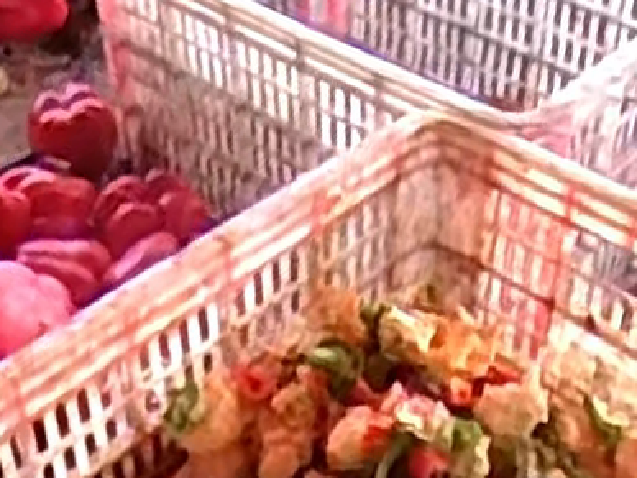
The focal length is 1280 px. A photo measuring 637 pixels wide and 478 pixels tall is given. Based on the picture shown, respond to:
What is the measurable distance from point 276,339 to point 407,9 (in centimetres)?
63.0

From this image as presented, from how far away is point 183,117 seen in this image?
1.21 metres

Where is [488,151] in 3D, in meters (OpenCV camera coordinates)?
(0.119, -0.061, 0.901)

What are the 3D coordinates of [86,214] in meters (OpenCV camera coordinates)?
(-0.217, -0.023, 1.190)

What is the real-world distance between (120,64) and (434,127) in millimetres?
425

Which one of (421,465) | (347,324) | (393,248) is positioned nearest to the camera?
(421,465)

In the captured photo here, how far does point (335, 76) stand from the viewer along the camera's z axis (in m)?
0.99

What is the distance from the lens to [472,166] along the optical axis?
0.91 meters

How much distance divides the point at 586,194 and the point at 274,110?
33.1 cm

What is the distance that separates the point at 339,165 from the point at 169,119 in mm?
404

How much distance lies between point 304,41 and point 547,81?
16.67 inches

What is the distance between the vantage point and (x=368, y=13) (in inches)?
56.89

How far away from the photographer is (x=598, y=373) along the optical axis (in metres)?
0.93

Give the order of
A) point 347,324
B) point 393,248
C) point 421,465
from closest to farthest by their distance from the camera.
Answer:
point 421,465 < point 347,324 < point 393,248

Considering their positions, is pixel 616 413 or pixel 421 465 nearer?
pixel 421 465

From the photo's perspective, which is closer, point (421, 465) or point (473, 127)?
point (421, 465)

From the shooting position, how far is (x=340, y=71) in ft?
3.23

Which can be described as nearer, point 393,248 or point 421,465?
point 421,465

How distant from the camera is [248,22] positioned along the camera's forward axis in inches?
40.68

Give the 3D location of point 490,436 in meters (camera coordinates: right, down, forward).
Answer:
(0.108, 0.125, 0.822)

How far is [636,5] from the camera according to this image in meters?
1.21

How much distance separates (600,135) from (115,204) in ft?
1.47

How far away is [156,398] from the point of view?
2.718 ft
